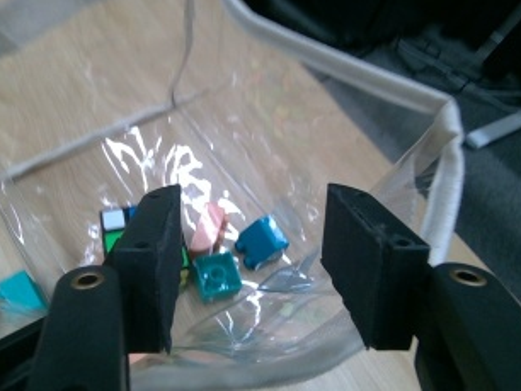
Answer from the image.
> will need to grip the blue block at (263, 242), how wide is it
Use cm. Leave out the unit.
4.1
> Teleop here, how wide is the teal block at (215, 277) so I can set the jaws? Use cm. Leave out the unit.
3.5
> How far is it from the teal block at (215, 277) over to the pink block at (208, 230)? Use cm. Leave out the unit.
3.8
